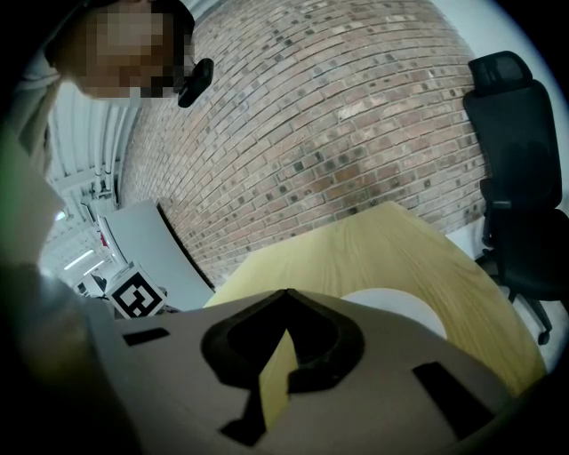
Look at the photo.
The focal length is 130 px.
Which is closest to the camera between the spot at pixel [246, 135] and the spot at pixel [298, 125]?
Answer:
spot at pixel [298, 125]
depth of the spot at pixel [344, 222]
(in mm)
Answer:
418
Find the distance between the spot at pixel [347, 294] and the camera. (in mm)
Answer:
182
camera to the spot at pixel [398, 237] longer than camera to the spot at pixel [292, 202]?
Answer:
no
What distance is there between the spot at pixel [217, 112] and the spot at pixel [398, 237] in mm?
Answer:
960
